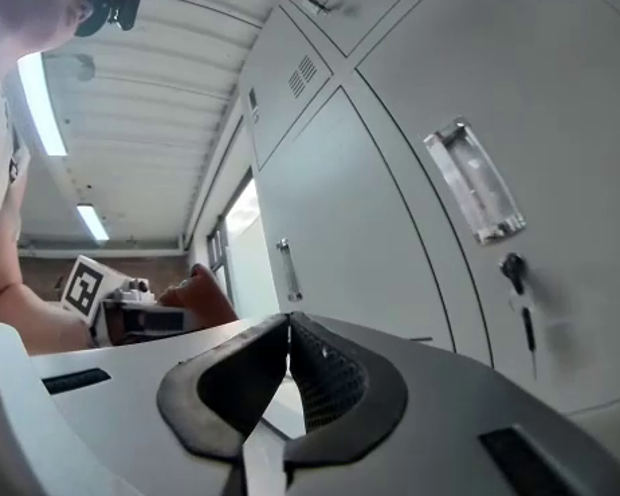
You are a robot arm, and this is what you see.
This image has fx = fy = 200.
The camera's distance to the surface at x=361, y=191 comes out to 22.7 cm.
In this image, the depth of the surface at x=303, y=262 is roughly 31.8 cm.
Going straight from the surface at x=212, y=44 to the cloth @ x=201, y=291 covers 183.6 cm.
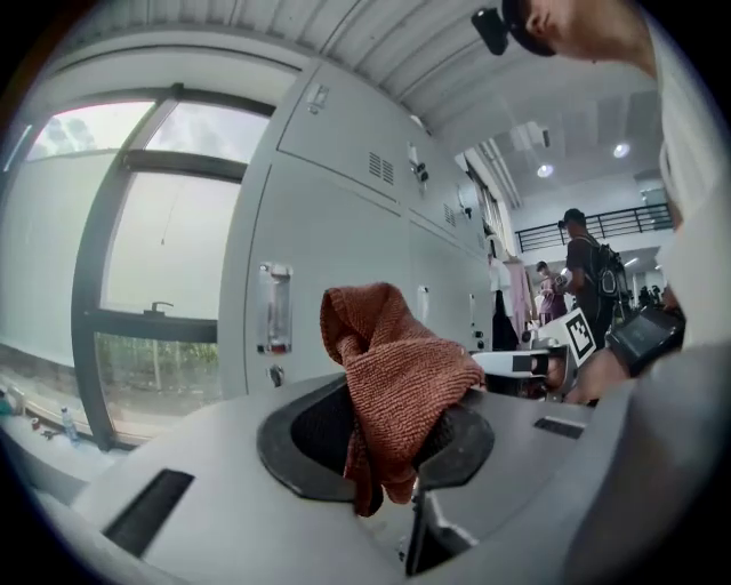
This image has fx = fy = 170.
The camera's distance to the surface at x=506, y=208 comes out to 489.0 cm.
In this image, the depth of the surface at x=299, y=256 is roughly 22.1 cm.
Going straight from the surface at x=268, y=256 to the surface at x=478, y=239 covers 76.3 cm.
